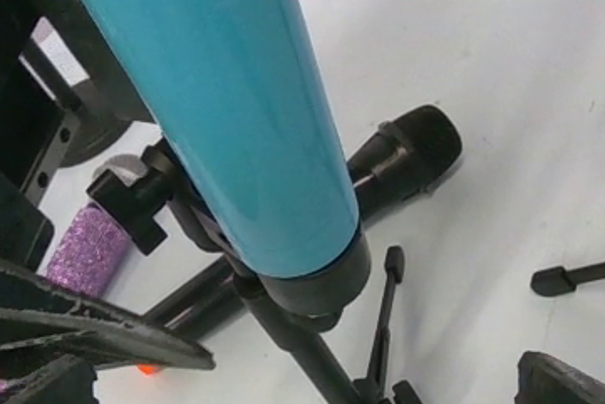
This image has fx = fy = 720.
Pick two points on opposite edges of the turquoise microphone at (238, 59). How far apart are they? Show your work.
Real size: about 3.0 cm
Endpoints: (152, 111), (302, 21)
Size in pixels = sqrt((302 - 152)^2 + (111 - 21)^2) = 175 px
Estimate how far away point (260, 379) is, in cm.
42.2
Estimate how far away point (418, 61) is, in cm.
54.2
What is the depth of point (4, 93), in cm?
24.2
